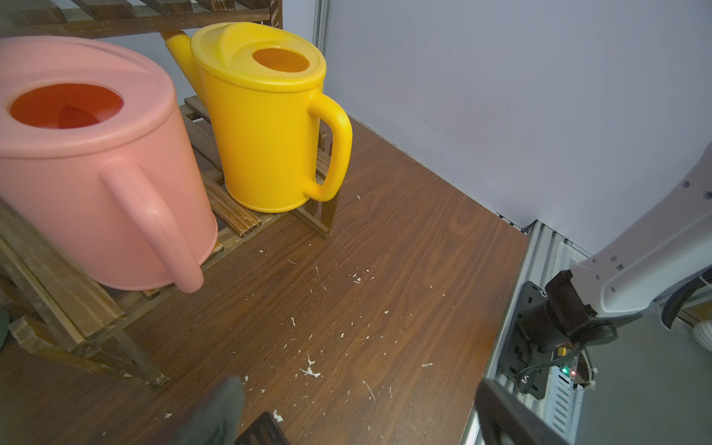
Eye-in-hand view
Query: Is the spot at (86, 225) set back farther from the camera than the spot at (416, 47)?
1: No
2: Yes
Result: 1
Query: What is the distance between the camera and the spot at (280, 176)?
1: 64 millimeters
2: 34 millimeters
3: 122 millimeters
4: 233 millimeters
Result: 4
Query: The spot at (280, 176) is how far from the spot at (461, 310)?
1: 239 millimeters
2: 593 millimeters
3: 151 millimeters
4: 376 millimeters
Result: 4
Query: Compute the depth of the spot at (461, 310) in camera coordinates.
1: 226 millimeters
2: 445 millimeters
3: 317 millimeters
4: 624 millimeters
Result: 2
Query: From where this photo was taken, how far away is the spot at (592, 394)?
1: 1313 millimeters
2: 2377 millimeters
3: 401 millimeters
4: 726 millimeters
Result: 3
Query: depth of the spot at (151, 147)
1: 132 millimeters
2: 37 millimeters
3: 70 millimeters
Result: 1
